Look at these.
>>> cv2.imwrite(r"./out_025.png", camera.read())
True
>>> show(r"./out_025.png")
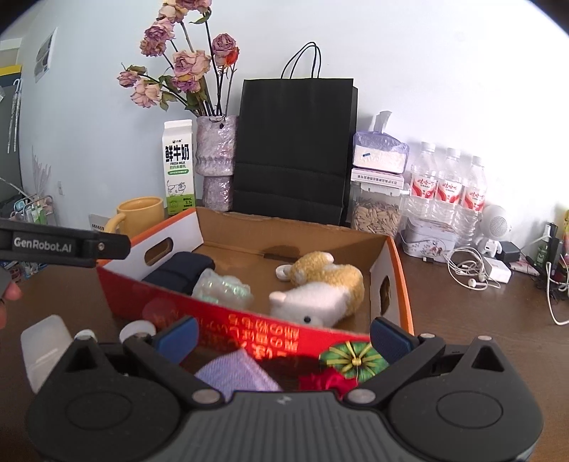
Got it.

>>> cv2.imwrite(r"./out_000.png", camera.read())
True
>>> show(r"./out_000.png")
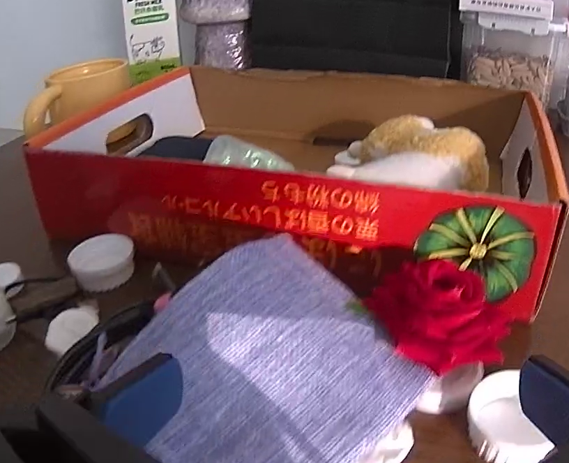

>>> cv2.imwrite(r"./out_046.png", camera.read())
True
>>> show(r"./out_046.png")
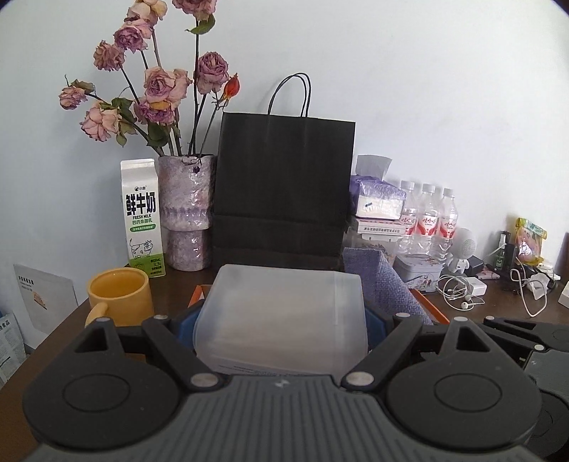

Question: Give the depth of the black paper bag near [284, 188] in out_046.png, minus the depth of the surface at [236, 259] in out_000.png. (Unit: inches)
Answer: 10.7

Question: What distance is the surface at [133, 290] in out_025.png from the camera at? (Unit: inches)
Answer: 9.2

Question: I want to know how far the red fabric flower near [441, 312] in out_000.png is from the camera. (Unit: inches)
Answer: 7.8

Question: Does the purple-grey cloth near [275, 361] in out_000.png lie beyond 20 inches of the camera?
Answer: no

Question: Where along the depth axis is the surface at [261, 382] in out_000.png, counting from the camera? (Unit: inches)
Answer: 7.2

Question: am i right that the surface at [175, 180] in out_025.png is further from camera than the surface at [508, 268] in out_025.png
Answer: yes

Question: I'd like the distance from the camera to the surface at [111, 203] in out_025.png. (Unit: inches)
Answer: 38.0

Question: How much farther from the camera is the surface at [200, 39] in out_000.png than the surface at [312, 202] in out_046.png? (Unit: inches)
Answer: 7.6

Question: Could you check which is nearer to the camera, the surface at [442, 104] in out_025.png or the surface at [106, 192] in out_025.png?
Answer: surface at [442, 104] in out_025.png

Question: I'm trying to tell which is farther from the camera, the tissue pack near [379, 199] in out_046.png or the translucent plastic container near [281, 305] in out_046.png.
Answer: tissue pack

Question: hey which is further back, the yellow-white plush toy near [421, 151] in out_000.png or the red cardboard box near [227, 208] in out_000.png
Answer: yellow-white plush toy

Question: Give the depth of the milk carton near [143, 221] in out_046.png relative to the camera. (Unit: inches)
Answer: 17.6

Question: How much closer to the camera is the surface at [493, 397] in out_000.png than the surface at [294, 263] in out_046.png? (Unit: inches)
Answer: 13.2

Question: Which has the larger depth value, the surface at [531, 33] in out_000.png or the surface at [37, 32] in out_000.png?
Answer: surface at [37, 32] in out_000.png

